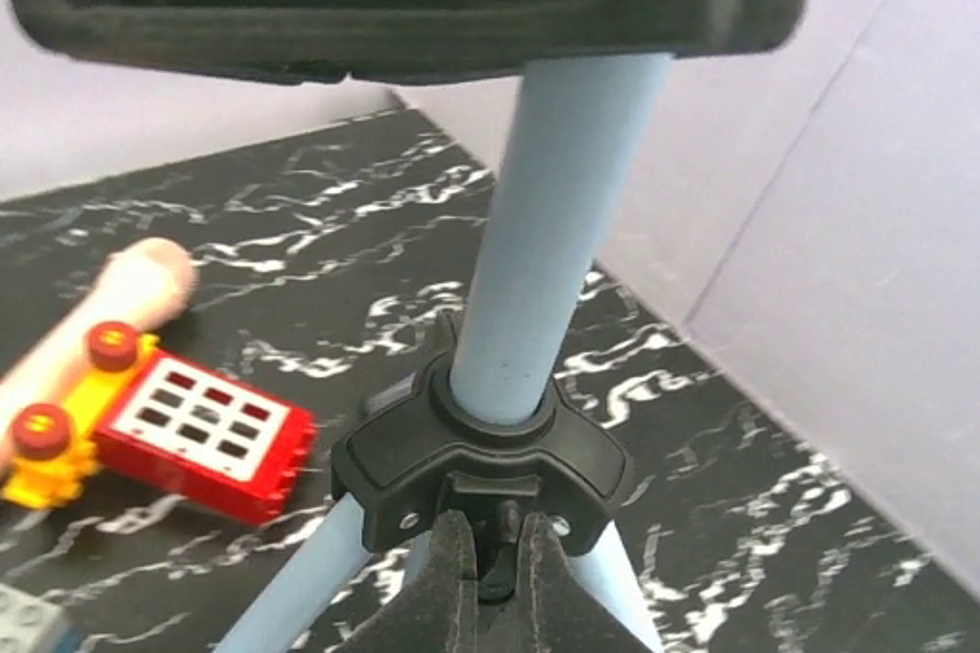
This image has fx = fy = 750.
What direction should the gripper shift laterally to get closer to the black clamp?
Left
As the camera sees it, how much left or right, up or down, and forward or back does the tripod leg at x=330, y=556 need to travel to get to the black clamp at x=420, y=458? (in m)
Right 0.020 m, up 0.020 m, back 0.011 m
